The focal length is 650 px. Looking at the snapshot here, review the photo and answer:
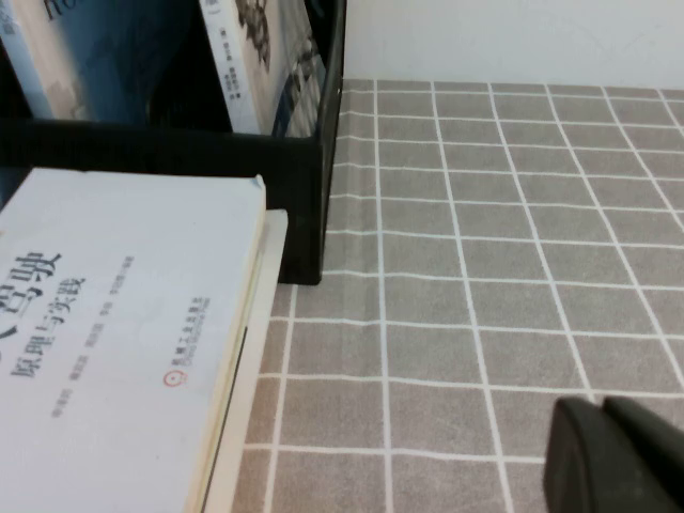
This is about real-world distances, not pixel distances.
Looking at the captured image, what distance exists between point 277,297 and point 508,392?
0.130m

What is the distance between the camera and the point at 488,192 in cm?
44.7

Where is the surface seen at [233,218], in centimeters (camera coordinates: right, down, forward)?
(-4.5, -2.2, 27.4)

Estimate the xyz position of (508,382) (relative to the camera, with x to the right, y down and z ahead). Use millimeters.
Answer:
(83, 55, 321)

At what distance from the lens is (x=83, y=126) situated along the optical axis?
30.9 centimetres

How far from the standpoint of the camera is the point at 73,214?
270 millimetres

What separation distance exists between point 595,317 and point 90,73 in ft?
1.029

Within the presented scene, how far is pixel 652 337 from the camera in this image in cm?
35.2

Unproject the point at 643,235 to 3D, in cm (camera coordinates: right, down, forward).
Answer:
(19.6, -2.3, 42.2)

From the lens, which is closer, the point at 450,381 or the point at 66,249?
the point at 66,249

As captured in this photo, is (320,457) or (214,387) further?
(320,457)

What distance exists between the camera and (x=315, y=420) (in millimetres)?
295

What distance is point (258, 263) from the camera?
29.1cm

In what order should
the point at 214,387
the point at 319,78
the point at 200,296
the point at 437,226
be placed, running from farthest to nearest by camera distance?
the point at 319,78
the point at 437,226
the point at 200,296
the point at 214,387

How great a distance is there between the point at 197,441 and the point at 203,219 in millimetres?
108

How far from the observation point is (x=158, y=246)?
0.258m

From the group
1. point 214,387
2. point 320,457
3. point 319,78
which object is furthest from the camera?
point 319,78

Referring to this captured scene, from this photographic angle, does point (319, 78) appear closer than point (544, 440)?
No

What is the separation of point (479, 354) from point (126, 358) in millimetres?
185

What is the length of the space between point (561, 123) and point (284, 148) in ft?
1.019

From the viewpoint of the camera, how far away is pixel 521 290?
0.374 meters

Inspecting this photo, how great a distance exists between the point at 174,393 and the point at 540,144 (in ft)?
1.270

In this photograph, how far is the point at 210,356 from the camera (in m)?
0.217
